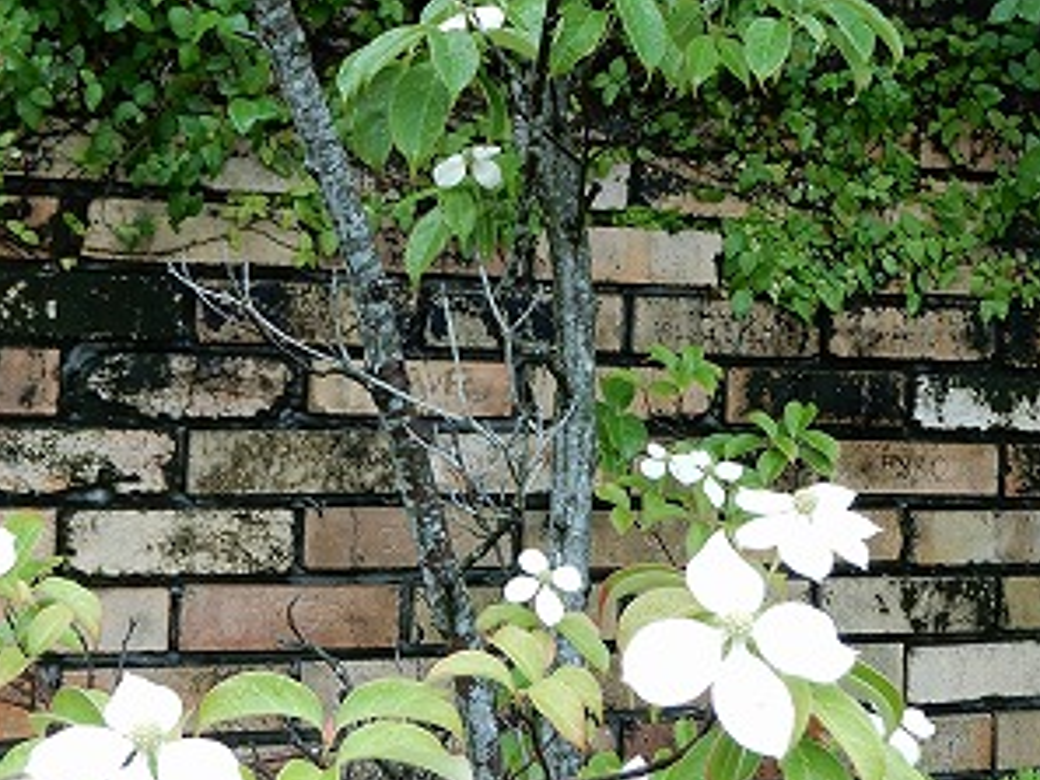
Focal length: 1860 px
<question>Along the viewing direction, how far away is the dark brick near (64, 302), in feet? Number only.</question>
<answer>5.2</answer>
<question>Work out how long the red brick near (288, 617) is. Report lengths in feet. Number only.</question>
<answer>0.6</answer>
